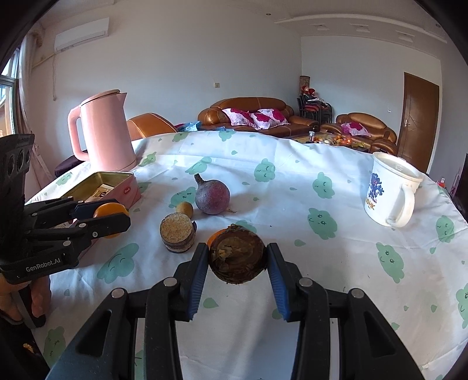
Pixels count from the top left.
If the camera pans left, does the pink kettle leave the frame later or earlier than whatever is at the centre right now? later
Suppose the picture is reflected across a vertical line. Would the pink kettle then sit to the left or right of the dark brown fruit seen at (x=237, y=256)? right
